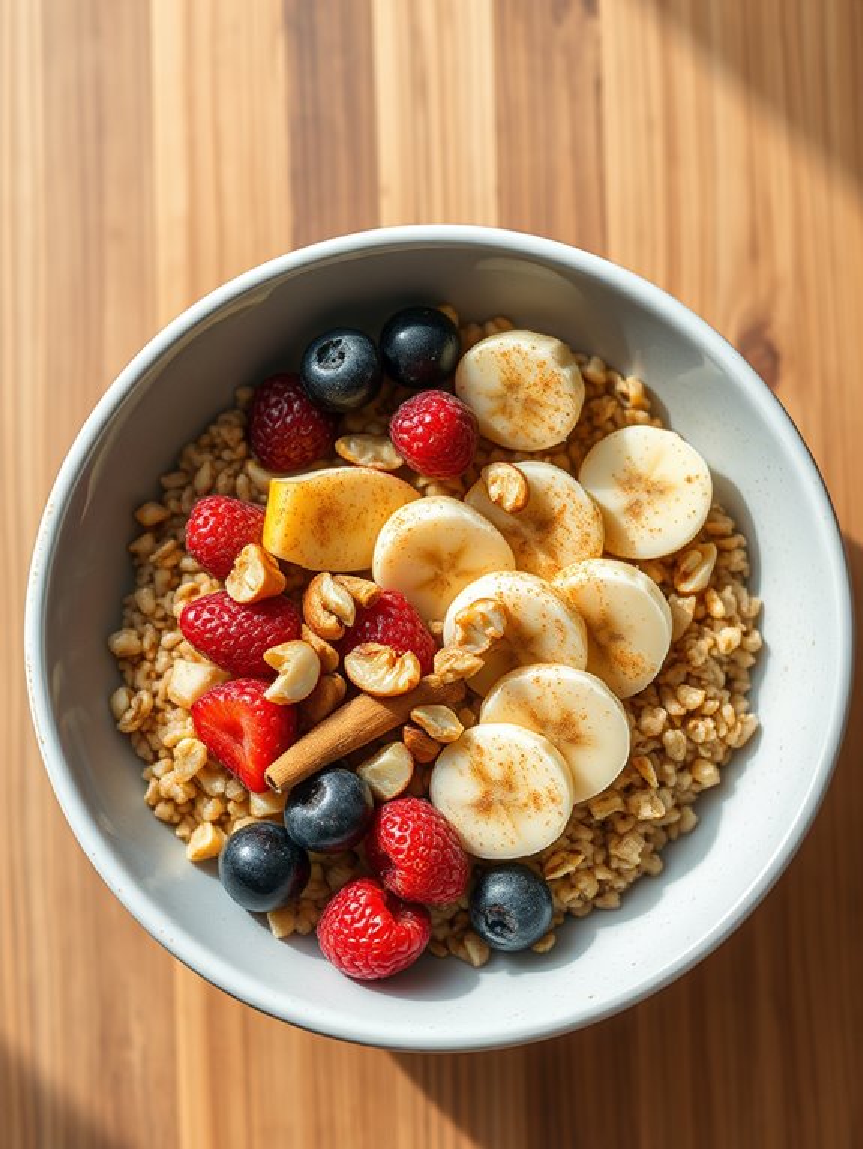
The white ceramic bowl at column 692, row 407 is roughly 7 in across.
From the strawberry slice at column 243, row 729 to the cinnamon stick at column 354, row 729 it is 1 in.
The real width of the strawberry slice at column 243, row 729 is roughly 1 in.
